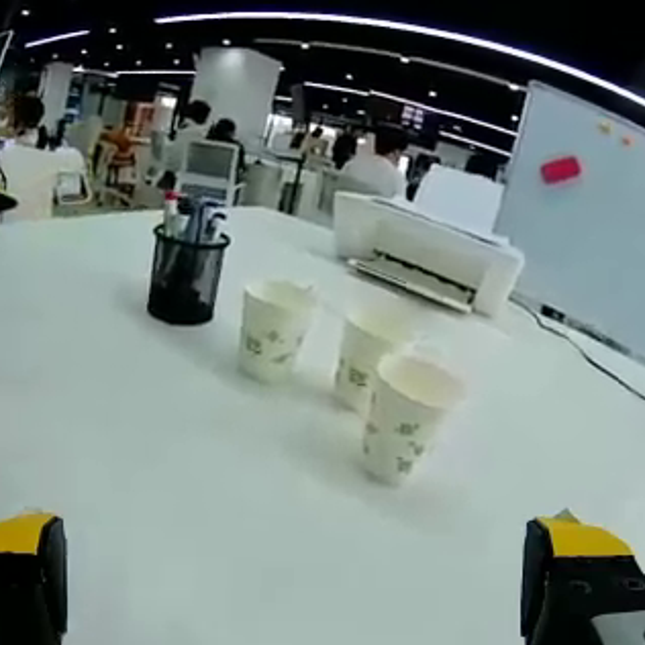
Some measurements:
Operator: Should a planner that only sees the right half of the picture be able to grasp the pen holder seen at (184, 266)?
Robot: no
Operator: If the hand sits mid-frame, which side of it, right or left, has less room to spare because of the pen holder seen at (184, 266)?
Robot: left
